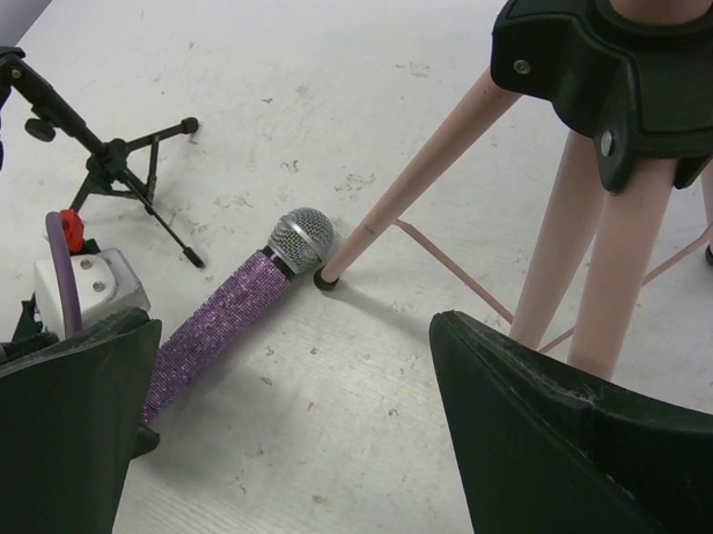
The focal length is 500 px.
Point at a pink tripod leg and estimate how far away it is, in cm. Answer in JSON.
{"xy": [487, 101], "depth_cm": 15.0}
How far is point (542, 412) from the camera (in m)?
0.083
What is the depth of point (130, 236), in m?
0.511
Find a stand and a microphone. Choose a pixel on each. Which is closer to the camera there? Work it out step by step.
Stand: at (631, 49), depth ≈ 11.2 cm
Microphone: at (293, 253), depth ≈ 40.1 cm
Compare the depths: 11.2 < 40.1
Answer: stand
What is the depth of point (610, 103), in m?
0.117
